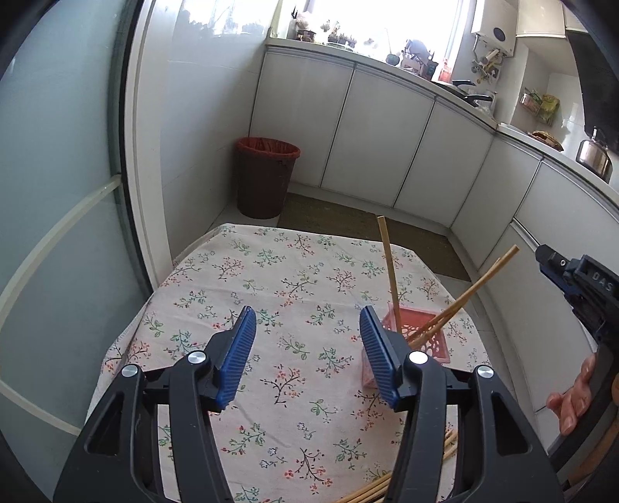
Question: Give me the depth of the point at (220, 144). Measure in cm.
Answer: 73.8 centimetres or so.

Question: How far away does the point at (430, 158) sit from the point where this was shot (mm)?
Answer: It's roughly 1003 millimetres from the lens.

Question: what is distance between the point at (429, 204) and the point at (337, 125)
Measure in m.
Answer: About 0.643 metres, straight-line.

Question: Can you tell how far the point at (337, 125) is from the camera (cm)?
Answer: Maybe 96.1 centimetres.

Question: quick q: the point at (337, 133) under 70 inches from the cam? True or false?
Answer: true

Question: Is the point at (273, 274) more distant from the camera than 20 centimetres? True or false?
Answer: true

